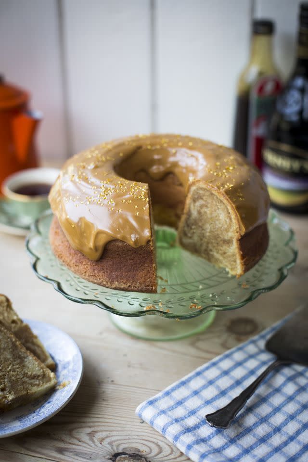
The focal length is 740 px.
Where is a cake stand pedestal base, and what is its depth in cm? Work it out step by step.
Location: (162, 326)
Edges: (116, 326), (212, 321)
Span in the image = sqrt((212 - 116)^2 + (326 - 321)^2) = 96 px
Real span ≈ 10.9 cm
Depth = focal length * real span / span in the image = 740 * 10.9 / 96 = 84.0 cm
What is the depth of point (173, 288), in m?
0.789
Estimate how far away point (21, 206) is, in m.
0.997
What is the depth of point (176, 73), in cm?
113.3
